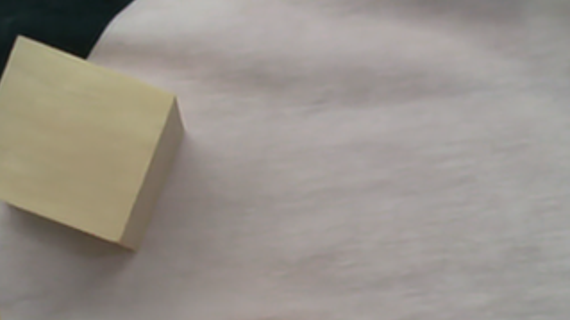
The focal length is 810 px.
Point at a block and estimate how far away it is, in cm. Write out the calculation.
Pixel: (81, 133)
Edges: (49, 217), (105, 68)
Apparent size = sqrt((105 - 49)**2 + (217 - 68)**2) = 159 px
Actual size ~ 5.7 cm
Distance from the camera = focal length * actual size / apparent size = 810 * 5.7 / 159 = 29.0 cm
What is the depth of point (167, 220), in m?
0.348
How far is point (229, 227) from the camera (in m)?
0.349
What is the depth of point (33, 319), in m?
0.345
